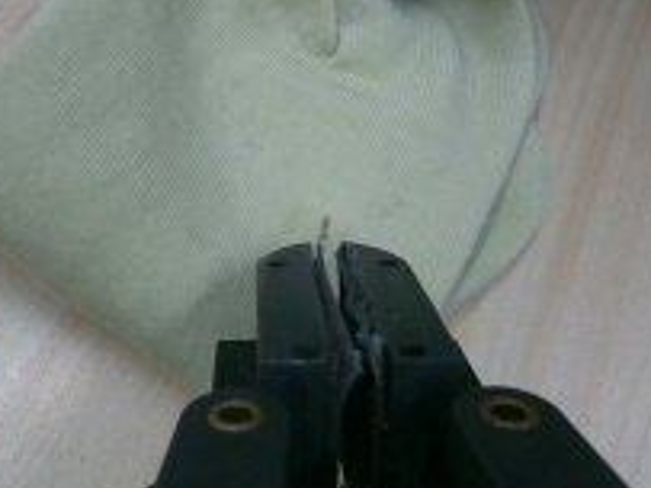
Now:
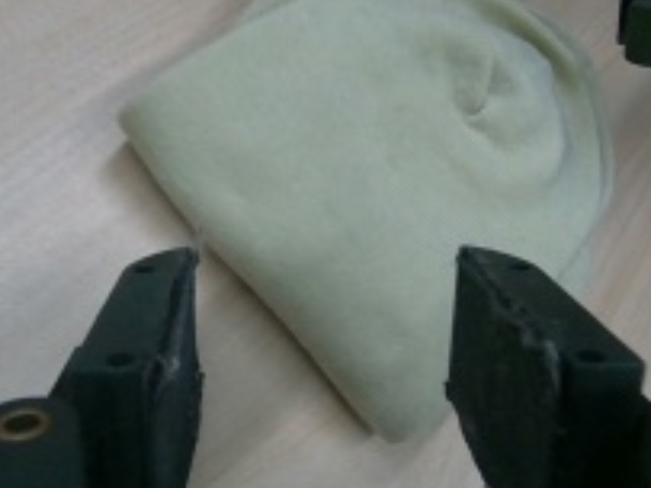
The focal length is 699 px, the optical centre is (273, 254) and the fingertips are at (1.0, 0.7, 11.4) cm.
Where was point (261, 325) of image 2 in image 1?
[147, 374]
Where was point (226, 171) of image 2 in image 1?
[58, 221]
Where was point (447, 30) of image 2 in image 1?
out of view
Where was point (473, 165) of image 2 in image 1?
[348, 108]
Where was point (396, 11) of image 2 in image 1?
out of view
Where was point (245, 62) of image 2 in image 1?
[33, 89]
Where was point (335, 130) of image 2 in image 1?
[174, 130]
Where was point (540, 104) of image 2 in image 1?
[404, 16]
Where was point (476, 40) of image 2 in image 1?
out of view
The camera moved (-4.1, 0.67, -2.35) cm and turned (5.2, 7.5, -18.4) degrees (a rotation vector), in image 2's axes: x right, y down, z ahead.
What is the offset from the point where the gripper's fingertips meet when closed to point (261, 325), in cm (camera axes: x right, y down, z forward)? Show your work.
In image 1: (147, 374)
Lens distortion: small
With the camera's turn undone = (147, 374) rotated by (-5.2, -7.5, 18.4) degrees = (4, 381)
Shift in x = 4 - 261 = -257 px
Pixels from centre = 4 - 273 = -269 px
Depth = (focal length · move right - pixels from centre · move ahead) / shift = (699 · (-4.1) - (-269) · (-2.35)) / (-257) = (-2865.9 - 632.15) / (-257) = -3498.05 / (-257) = 13.6 cm
Right of the camera = (x - centre x) · depth / focal length = (261 - 273) · 13.6 / 699 = -0.2 cm
Down from the camera = (y - centre y) · depth / focal length = (325 - 254) · 13.6 / 699 = 1.4 cm
Offset = (right, down, depth) - fingertips = (-0.2, 1.4, 13.6) - (1.0, 0.7, 11.4) = (-1.2, 0.7, 2.2) cm
Between the fingers? no
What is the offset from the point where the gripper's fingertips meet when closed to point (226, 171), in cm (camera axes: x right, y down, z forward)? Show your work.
In image 1: (58, 221)
Lens distortion: small
With the camera's turn undone = (58, 221) rotated by (-5.2, -7.5, 18.4) degrees = (-32, 199)
Shift in x = -32 - 226 = -258 px
Pixels from centre = -32 - 273 = -305 px
Depth = (focal length · move right - pixels from centre · move ahead) / shift = (699 · (-4.1) - (-305) · (-2.35)) / (-258) = (-2865.9 - 716.75) / (-258) = -3582.65 / (-258) = 13.9 cm
Right of the camera = (x - centre x) · depth / focal length = (226 - 273) · 13.9 / 699 = -0.9 cm
Down from the camera = (y - centre y) · depth / focal length = (171 - 254) · 13.9 / 699 = -1.7 cm
Offset = (right, down, depth) - fingertips = (-0.9, -1.7, 13.9) - (1.0, 0.7, 11.4) = (-1.9, -2.4, 2.5) cm
Between the fingers? no
